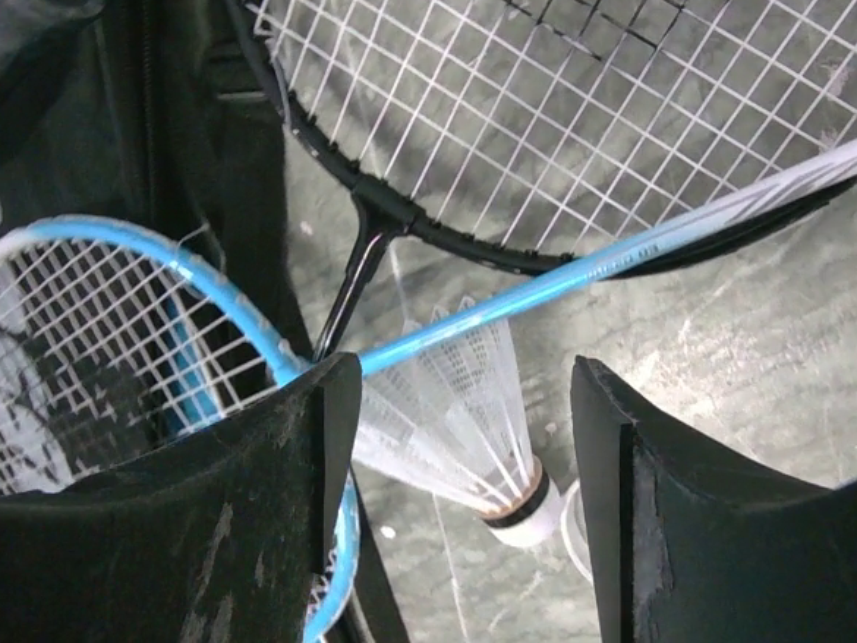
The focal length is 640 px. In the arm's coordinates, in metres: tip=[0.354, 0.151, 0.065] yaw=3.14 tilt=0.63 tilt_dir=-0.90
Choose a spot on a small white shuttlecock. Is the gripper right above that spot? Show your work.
Small white shuttlecock: at (441, 438)
Where the gripper would land: (511, 323)
Error right in the picture ≈ -0.025 m
Error up in the picture ≈ -0.046 m
Picture right, in the arm's axes = (cos(yaw), sin(yaw)) = (cos(3.14), sin(3.14)) = (-1.000, 0.002)
Picture up, in the arm's axes = (-sin(yaw), cos(yaw)) = (-0.002, -1.000)
Move = error right × picture right + error up × picture up = -0.025 × (-1.000, 0.002) + (-0.046) × (-0.002, -1.000) = (0.025, 0.046) m
New position = tip + move = (0.354, 0.151) + (0.025, 0.046) = (0.379, 0.197) m
Length of the move = √(0.025² + 0.046²) = 0.052 m
Lined up (within 0.02 m)? 0.052 ≥ 0.02, so no
